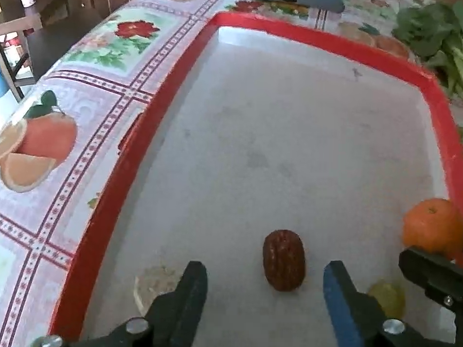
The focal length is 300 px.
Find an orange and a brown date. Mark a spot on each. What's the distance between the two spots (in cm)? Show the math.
Orange: at (434, 225), depth ≈ 12.8 cm
Brown date: at (283, 258), depth ≈ 13.7 cm
Offset across the image ≈ 7.5 cm
Depth offset = 13.7 − 12.8 = 0.9 cm
Total distance = √(offset across the image² + depth offset²) = √(7.5² + 0.9²) = 7.6 cm
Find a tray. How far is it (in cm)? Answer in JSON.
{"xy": [275, 124], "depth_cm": 19.7}
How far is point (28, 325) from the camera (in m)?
0.109
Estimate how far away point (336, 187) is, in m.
0.180
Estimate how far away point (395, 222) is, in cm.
17.5
